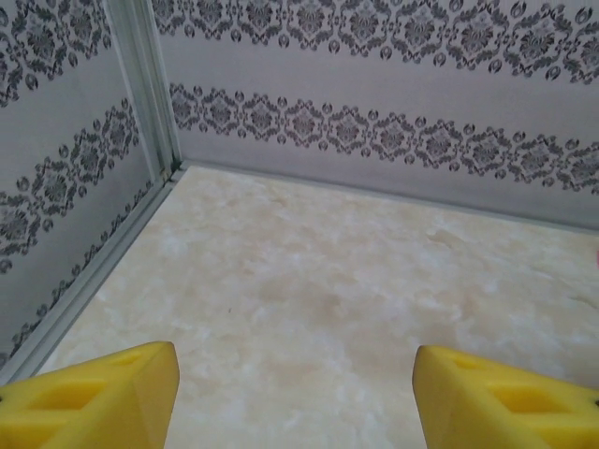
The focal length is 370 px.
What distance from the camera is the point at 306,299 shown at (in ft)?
1.266

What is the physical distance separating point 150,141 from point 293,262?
0.295m

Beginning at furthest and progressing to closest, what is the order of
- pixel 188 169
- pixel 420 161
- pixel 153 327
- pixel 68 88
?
pixel 188 169, pixel 420 161, pixel 68 88, pixel 153 327

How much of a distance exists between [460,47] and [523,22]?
6.0 centimetres

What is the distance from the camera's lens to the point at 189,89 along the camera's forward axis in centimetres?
50.7

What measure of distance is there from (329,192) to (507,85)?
243mm

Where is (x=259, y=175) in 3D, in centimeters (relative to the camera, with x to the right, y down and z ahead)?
(-5.0, -7.8, 55.1)

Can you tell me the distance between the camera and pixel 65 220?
423 millimetres

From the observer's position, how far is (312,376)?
1.077 ft

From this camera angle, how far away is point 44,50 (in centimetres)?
35.2

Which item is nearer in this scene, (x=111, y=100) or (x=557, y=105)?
(x=557, y=105)

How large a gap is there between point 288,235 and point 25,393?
0.390 m

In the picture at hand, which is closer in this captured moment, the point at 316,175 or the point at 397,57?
the point at 397,57

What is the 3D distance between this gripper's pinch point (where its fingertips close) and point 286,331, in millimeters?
274

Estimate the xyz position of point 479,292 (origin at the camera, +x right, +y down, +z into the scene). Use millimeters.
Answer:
(203, 71, 399)

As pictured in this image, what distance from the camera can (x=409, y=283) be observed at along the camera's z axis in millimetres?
404

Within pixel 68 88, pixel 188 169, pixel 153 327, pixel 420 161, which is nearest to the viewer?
pixel 153 327

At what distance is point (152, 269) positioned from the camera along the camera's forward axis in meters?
0.408

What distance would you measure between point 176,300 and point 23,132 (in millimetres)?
218

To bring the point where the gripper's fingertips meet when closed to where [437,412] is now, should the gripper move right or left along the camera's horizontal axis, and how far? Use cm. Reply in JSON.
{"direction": "right", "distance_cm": 3.1}

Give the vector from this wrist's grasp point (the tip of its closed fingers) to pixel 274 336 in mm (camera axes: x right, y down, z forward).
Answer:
(-19, 71, 262)

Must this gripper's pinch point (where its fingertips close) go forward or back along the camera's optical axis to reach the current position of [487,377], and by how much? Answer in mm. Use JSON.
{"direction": "back", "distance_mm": 22}

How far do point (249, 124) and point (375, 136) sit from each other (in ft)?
0.580

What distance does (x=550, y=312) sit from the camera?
38.3 cm

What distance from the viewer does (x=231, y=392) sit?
31.6 centimetres

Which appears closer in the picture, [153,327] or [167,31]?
[153,327]

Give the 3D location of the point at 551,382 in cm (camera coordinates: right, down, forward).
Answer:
(5.0, 3.0, 7.0)
